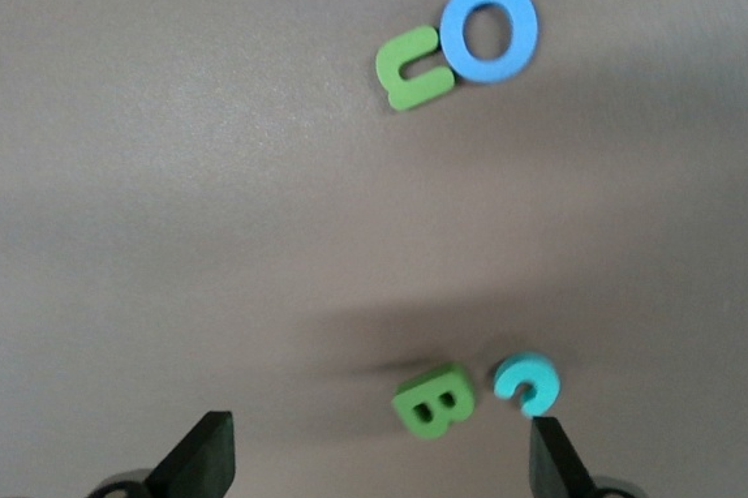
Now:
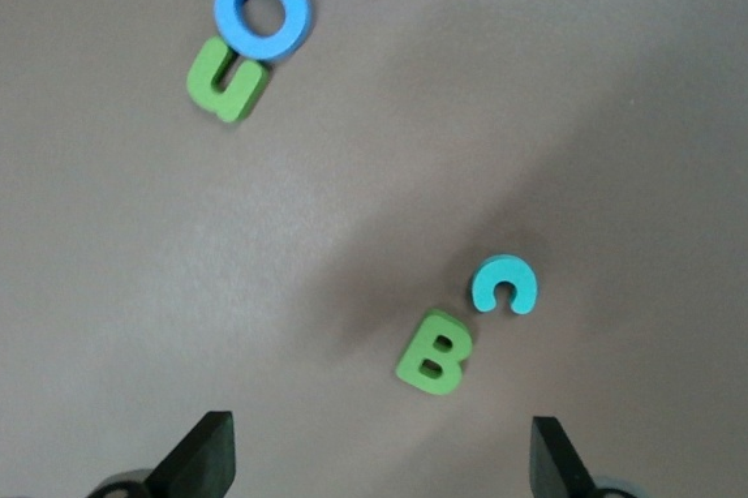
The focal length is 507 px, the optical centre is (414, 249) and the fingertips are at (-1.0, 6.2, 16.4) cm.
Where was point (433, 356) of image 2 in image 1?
[432, 404]
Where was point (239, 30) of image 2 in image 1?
[457, 37]
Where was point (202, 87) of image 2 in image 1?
[389, 63]
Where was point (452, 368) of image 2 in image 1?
[443, 421]
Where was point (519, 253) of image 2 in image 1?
[552, 360]
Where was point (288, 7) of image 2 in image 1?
[514, 44]
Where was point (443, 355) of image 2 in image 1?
[442, 408]
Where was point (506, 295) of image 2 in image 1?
[522, 389]
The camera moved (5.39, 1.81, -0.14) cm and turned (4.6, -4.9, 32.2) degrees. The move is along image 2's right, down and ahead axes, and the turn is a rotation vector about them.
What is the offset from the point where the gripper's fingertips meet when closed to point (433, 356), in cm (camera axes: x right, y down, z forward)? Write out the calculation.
In image 1: (432, 404)
Lens distortion: small
Corrected for the turn = (432, 404) rotated by (-4.6, 4.9, -32.2) degrees = (569, 403)
Parallax in x = 569 - 433 = 136 px
Pixels from centre = 569 - 414 = 155 px
Depth = (focal length * move right - pixels from centre * move ahead) / parallax = (507 * 5.39 - 155 * (-0.14)) / 136 = (2732.73 - (-21.7)) / 136 = 2754.43 / 136 = 20.3 cm
Right of the camera = (x - centre x) * depth / focal length = (433 - 414) * 20.3 / 507 = 0.8 cm
Down from the camera = (y - centre y) * depth / focal length = (356 - 249) * 20.3 / 507 = 4.3 cm
From the fingertips = (right, down, depth) - fingertips = (0.8, 4.3, 20.3) - (-1.0, 6.2, 16.4) = (1.8, -1.9, 3.9) cm
Would closing now pinch that exact spot? no
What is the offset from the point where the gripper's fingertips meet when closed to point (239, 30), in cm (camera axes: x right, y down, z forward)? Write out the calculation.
In image 1: (457, 37)
Lens distortion: small
Corrected for the turn = (457, 37) rotated by (-4.6, 4.9, -32.2) degrees = (391, 79)
Parallax in x = 391 - 239 = 152 px
Pixels from centre = 391 - 414 = -23 px
Depth = (focal length * move right - pixels from centre * move ahead) / parallax = (507 * 5.39 - (-23) * (-0.14)) / 152 = (2732.73 - 3.22) / 152 = 2729.51 / 152 = 18.0 cm
Right of the camera = (x - centre x) * depth / focal length = (239 - 414) * 18.0 / 507 = -6.2 cm
Down from the camera = (y - centre y) * depth / focal length = (30 - 249) * 18.0 / 507 = -7.8 cm
From the fingertips = (right, down, depth) - fingertips = (-6.2, -7.8, 18.0) - (-1.0, 6.2, 16.4) = (-5.2, -14.0, 1.6) cm
Would closing now pinch that exact spot? no
